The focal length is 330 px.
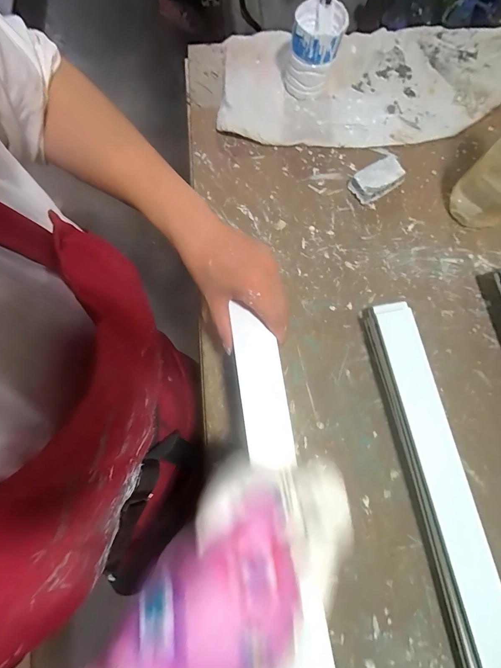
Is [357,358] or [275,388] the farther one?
[357,358]

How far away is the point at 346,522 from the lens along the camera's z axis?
9.17 inches

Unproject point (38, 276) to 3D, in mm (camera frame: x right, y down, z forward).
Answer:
(-110, -30, 170)

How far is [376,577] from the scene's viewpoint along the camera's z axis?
34.5cm

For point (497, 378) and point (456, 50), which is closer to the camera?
point (497, 378)

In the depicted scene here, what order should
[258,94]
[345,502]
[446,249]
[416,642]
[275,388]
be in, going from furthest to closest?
1. [258,94]
2. [446,249]
3. [416,642]
4. [275,388]
5. [345,502]

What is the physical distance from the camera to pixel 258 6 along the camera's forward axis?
1167 mm

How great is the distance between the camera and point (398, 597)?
34.3 cm

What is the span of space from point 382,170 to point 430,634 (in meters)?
0.533

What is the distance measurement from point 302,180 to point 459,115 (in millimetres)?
251

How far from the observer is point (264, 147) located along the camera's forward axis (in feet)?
1.545

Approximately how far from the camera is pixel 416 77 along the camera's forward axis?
19.66 inches

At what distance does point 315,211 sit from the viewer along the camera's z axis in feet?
1.468

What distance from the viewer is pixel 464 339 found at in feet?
1.337

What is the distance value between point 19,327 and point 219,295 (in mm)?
166

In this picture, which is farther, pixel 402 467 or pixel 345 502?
pixel 402 467

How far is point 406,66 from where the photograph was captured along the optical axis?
1.670 ft

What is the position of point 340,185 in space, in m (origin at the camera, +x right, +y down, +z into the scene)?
(0.123, -0.204, 0.458)

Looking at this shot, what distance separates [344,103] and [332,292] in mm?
293

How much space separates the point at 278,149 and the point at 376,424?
389 millimetres

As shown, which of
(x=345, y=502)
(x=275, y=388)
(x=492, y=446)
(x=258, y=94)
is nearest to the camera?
(x=345, y=502)

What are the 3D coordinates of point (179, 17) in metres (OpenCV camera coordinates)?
(-0.410, -1.825, 1.934)

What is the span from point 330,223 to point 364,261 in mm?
68
